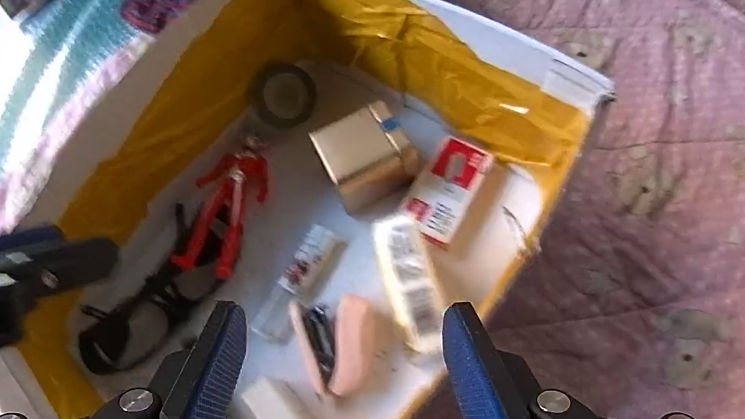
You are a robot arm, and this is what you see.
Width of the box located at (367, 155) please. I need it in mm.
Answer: 52
